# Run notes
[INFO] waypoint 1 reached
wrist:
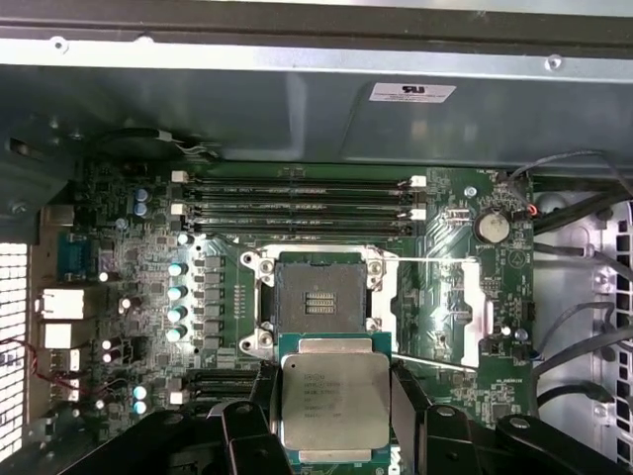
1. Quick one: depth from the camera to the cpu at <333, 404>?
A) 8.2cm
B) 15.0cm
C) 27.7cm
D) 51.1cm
B
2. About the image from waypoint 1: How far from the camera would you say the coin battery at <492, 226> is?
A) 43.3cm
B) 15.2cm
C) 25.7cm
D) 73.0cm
C
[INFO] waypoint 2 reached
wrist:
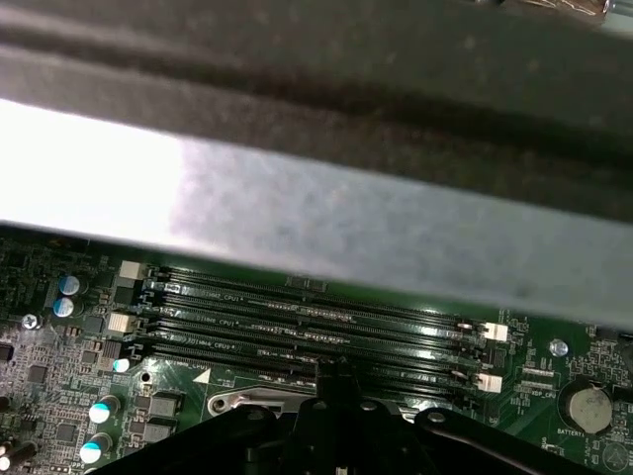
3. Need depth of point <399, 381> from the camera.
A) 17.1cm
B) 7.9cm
A
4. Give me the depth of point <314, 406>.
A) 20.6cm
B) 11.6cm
B
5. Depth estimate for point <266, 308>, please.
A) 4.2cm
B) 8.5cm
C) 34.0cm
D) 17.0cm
D
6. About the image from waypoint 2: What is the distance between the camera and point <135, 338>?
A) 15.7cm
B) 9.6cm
A
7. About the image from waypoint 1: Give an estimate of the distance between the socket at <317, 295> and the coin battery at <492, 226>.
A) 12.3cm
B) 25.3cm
A
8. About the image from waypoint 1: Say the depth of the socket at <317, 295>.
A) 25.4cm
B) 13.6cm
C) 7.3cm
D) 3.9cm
A
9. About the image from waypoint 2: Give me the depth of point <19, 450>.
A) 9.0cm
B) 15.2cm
B
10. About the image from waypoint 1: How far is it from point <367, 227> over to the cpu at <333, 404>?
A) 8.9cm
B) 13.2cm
B
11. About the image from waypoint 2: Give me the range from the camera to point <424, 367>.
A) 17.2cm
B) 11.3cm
A
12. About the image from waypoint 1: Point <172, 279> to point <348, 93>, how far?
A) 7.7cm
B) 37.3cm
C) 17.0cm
C
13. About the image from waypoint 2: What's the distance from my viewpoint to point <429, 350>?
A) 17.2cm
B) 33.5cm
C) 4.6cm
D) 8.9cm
A
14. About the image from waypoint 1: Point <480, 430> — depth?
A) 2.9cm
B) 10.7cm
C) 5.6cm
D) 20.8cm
B
